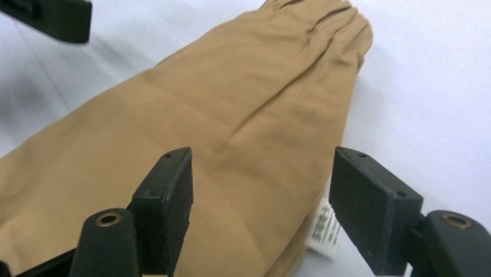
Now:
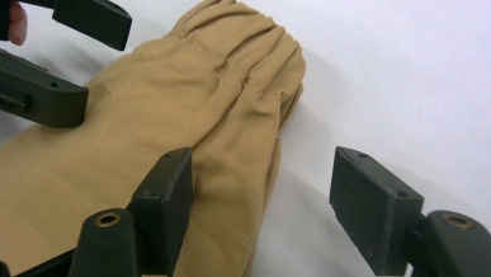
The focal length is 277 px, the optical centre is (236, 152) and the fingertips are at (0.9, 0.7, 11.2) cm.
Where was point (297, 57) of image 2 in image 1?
[367, 30]
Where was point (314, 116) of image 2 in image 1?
[368, 84]
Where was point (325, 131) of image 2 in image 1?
[378, 95]
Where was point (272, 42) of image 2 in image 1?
[349, 17]
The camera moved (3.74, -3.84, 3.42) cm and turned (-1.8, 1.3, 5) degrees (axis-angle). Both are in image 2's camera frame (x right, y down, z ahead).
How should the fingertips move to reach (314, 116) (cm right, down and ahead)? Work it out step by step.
Same point in image 1: (368, 84)
Lens distortion: small
Without the rotation = (368, 84) rotated by (1.8, -1.3, -5) degrees = (355, 64)
Shift in y = 64 - 116 = -52 px
Pixels from centre = 64 - 152 = -88 px
Depth = (focal length * move down - pixels from centre * move ahead) / shift = (277 * (-3.84) - (-88) * 3.42) / (-52) = (-1063.68 - (-300.96)) / (-52) = -762.72 / (-52) = 14.7 cm
Right of the camera = (x - centre x) * depth / focal length = (314 - 236) * 14.7 / 277 = 4.1 cm
Down from the camera = (y - centre y) * depth / focal length = (116 - 152) * 14.7 / 277 = -1.9 cm
Offset = (right, down, depth) - fingertips = (4.1, -1.9, 14.7) - (0.9, 0.7, 11.2) = (3.2, -2.6, 3.5) cm
Between the fingers? no
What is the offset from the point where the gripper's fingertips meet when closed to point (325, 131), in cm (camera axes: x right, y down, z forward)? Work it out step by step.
Same point in image 1: (378, 95)
Lens distortion: small
Without the rotation = (378, 95) rotated by (1.8, -1.3, -5) degrees = (365, 75)
Shift in y = 75 - 131 = -56 px
Pixels from centre = 75 - 152 = -77 px
Depth = (focal length * move down - pixels from centre * move ahead) / shift = (277 * (-3.84) - (-77) * 3.42) / (-56) = (-1063.68 - (-263.34)) / (-56) = -800.34 / (-56) = 14.3 cm
Right of the camera = (x - centre x) * depth / focal length = (325 - 236) * 14.3 / 277 = 4.6 cm
Down from the camera = (y - centre y) * depth / focal length = (131 - 152) * 14.3 / 277 = -1.1 cm
Offset = (right, down, depth) - fingertips = (4.6, -1.1, 14.3) - (0.9, 0.7, 11.2) = (3.7, -1.8, 3.1) cm
Between the fingers? no
